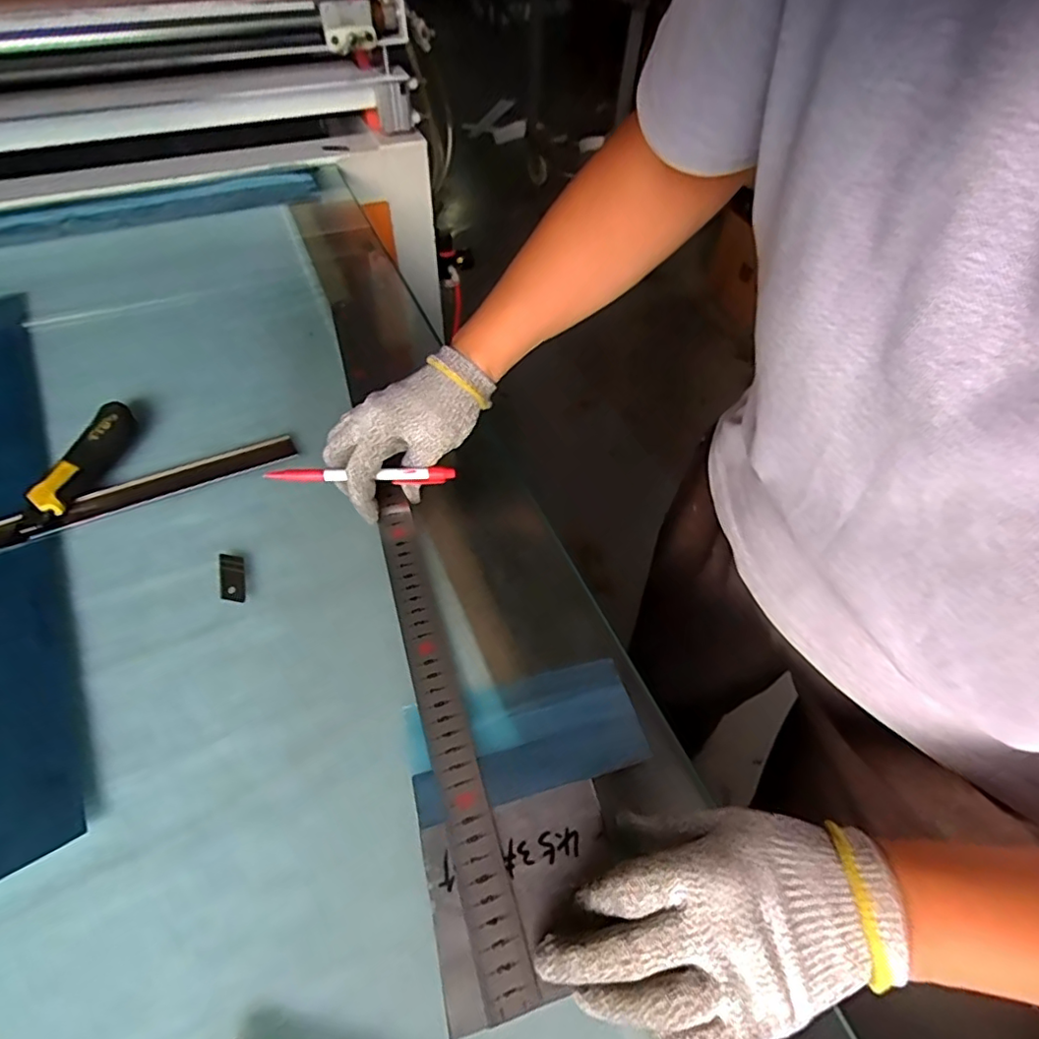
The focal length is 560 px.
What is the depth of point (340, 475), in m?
0.44
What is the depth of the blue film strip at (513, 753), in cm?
35.6
